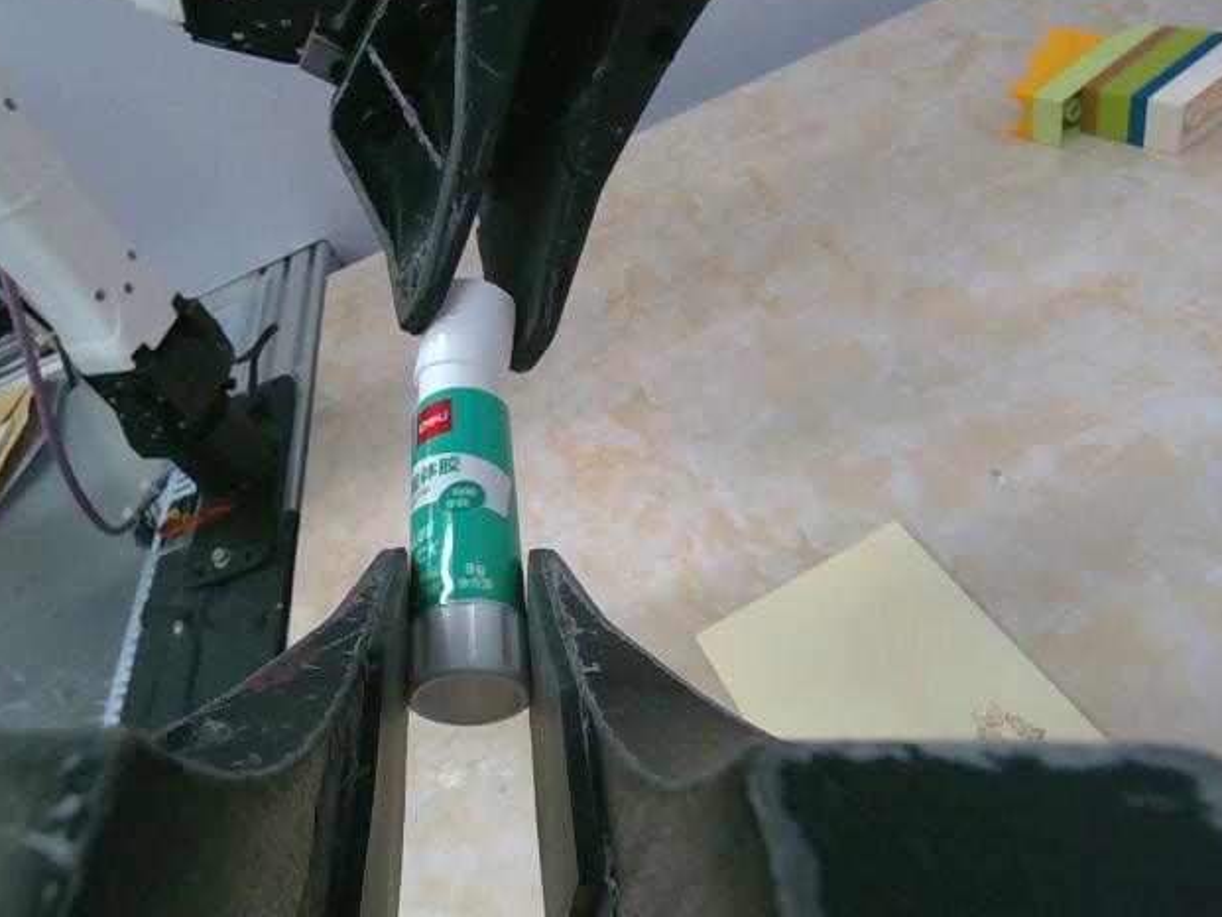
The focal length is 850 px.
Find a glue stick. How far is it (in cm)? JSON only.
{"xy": [465, 528], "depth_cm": 14.0}
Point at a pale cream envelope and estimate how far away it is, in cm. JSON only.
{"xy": [864, 656], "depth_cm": 36.9}
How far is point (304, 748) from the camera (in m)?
0.066
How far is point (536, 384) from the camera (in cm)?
57.9
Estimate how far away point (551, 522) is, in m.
0.496
